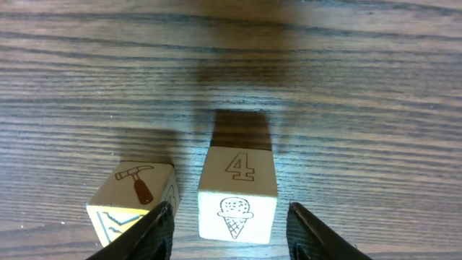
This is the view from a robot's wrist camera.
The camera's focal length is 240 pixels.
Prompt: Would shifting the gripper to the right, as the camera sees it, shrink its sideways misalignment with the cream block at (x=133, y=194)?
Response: no

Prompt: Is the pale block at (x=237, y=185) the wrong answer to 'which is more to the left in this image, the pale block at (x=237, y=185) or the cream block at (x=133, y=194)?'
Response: yes

